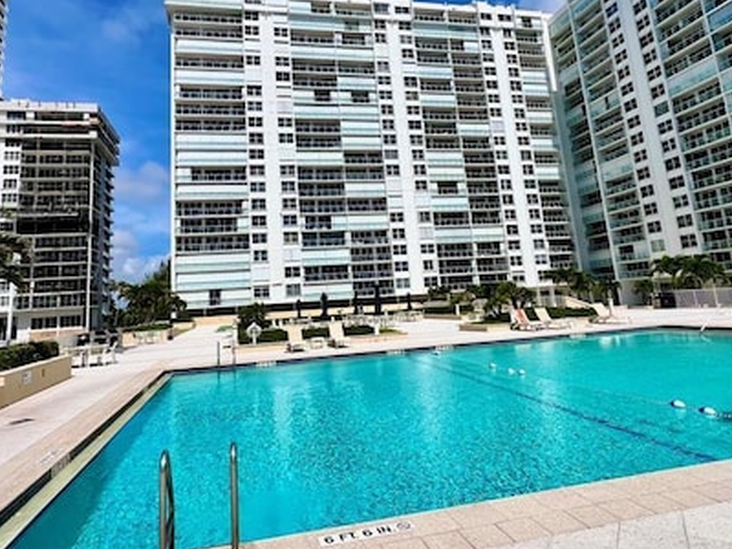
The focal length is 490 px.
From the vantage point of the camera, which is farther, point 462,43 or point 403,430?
point 462,43

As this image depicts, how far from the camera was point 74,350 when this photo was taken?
28135 millimetres

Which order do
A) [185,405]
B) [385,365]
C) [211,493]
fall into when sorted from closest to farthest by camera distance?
[211,493] < [185,405] < [385,365]

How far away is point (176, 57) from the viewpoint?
2130 inches

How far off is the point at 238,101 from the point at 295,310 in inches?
999

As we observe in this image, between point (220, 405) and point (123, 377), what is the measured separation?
18.4ft

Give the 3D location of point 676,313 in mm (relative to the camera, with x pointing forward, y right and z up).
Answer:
(35049, 20560, -2302)

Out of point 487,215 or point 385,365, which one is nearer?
point 385,365

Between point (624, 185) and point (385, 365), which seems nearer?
point (385, 365)

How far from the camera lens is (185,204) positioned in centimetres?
5301

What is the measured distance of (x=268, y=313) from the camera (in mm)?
52272

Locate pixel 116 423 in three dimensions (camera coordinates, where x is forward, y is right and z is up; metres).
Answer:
(12.08, -6.07, -3.51)

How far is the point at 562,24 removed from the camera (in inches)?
2610

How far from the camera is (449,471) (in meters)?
9.25

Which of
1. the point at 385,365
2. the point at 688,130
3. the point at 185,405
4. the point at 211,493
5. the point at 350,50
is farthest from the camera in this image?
the point at 350,50

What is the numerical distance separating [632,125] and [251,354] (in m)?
53.3

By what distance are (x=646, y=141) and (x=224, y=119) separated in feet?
156

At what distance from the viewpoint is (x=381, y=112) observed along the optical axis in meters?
61.0

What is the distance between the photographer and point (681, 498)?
18.9 ft

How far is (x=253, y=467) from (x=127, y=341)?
31.0 metres

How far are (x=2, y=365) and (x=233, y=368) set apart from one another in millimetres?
8159

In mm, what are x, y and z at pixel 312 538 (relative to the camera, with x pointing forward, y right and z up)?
(5152, -554, -2526)

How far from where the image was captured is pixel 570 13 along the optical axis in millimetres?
63975
